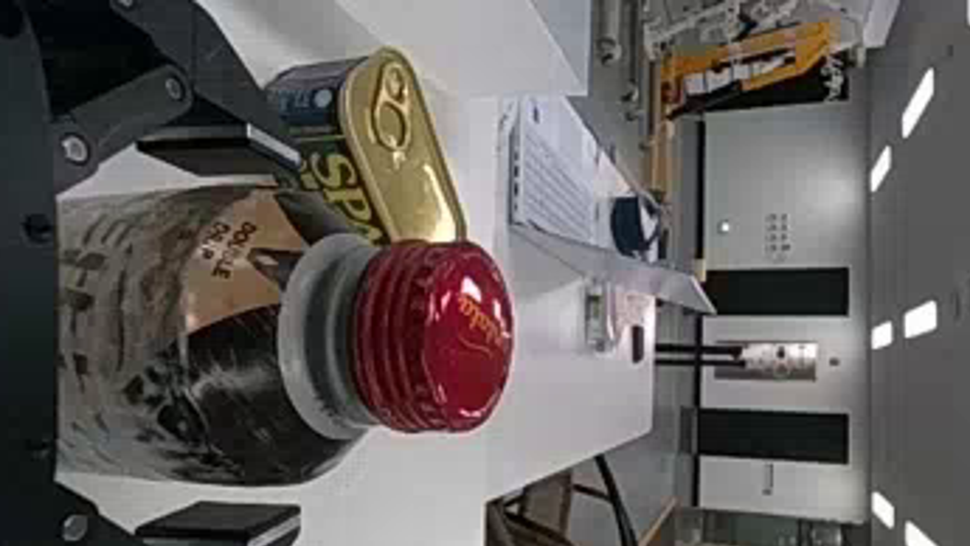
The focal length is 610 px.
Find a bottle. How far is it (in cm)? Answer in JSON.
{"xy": [262, 336], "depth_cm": 10.7}
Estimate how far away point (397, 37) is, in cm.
30.7
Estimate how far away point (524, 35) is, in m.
0.298
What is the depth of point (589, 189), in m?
1.063
